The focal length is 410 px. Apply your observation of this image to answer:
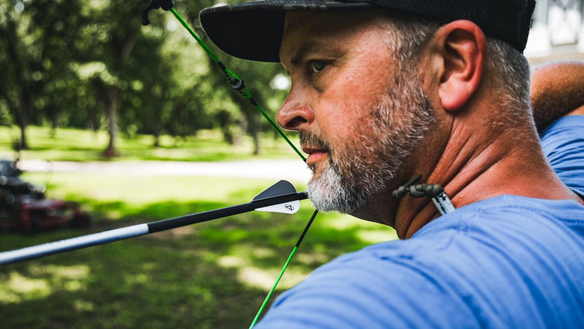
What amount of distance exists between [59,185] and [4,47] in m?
13.0

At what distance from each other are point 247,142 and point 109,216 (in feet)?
137

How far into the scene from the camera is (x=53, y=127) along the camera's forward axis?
43344mm

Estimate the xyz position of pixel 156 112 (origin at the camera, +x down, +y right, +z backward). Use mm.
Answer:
(-4761, -12304, -37156)

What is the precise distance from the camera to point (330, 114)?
1056 mm

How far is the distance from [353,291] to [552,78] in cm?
206

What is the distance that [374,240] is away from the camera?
7027mm

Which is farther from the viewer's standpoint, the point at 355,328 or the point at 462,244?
the point at 462,244

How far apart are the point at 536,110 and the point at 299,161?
2339 cm

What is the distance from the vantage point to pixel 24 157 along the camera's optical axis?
2272 centimetres

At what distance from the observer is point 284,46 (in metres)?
1.17

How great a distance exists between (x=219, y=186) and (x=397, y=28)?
43.5 ft

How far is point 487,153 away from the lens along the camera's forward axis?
979 millimetres

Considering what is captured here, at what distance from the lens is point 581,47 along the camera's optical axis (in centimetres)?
875

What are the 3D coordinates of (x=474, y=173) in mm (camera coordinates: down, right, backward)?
(21, 435, -977)

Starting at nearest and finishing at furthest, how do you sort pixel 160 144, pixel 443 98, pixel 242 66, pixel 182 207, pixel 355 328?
pixel 355 328 → pixel 443 98 → pixel 182 207 → pixel 242 66 → pixel 160 144

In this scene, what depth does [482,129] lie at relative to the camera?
98 centimetres

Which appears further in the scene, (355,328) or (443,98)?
(443,98)

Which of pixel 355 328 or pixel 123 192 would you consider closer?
pixel 355 328

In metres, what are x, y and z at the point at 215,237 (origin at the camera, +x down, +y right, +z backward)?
(1.38, -1.45, -7.76)

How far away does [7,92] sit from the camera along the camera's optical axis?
25.0 meters

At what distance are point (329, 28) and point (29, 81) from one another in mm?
27962

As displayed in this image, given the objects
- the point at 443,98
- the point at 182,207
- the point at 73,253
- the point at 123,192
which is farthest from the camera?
the point at 123,192
